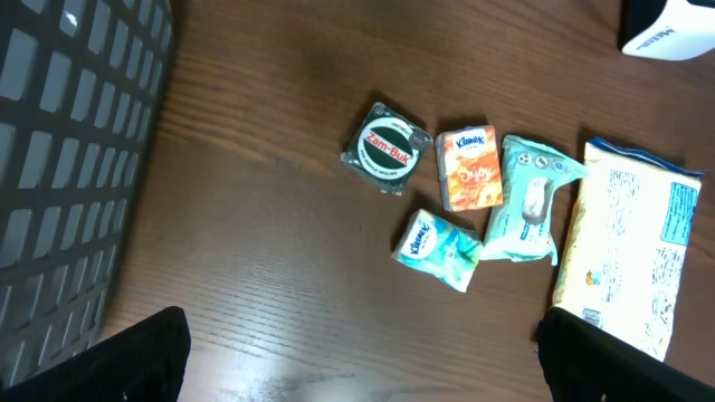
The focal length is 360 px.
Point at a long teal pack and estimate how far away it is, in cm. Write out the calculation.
Pixel: (540, 169)
Endpoints: (525, 260), (546, 146)
Size in the image = √((546 - 525)² + (260 - 146)²) = 116 px
Actual size ≈ 11.0 cm
Distance from the camera = focal length × actual size / size in the image = 360 × 11.0 / 116 = 34.1 cm
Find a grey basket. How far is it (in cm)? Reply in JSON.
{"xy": [85, 48], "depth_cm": 17.8}
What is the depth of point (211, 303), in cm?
33.1
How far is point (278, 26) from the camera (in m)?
0.338
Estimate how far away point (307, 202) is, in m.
0.342
